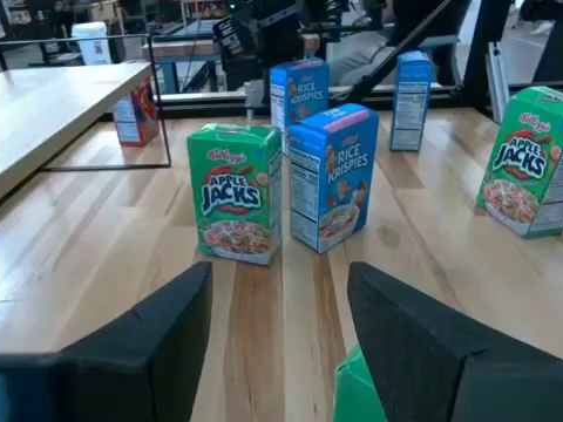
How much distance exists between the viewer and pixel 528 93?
37.3 cm

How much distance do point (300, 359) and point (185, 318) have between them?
21.7 cm

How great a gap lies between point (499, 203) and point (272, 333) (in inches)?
11.05

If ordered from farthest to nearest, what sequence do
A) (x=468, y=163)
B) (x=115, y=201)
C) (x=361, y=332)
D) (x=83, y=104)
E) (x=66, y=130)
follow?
(x=468, y=163) > (x=115, y=201) > (x=83, y=104) > (x=66, y=130) > (x=361, y=332)

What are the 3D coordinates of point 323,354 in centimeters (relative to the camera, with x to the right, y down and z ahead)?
(2.9, 10.3, 27.4)

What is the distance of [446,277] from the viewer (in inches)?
13.44

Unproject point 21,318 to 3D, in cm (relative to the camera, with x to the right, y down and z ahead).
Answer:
(-22.0, 9.1, 30.2)

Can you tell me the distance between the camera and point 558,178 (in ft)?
1.154

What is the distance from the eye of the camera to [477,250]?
1.222 feet

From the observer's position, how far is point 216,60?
5.596 ft

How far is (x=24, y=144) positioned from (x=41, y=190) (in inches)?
11.61

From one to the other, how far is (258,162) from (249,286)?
11.1cm

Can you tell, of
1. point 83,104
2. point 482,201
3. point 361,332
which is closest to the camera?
point 361,332

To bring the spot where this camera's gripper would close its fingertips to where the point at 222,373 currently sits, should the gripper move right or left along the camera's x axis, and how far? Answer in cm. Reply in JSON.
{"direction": "left", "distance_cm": 4.3}

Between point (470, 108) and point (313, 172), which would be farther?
point (470, 108)

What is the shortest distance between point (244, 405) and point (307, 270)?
13.9cm

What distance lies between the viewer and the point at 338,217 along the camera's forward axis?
14.28 inches

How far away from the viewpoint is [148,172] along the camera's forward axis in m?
0.533

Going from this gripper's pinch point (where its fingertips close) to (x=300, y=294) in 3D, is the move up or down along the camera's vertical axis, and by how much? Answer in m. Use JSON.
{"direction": "down", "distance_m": 0.051}

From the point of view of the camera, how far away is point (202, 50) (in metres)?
1.672

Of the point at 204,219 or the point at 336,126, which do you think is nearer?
the point at 336,126

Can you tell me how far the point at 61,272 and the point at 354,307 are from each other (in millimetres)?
343

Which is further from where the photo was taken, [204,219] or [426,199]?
[426,199]

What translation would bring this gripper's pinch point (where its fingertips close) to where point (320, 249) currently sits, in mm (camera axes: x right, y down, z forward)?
(35, 16, 256)

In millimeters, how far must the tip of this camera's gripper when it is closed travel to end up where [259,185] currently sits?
206

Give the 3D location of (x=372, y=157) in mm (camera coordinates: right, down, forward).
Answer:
(84, -50, 362)

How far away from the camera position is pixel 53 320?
11.86 inches
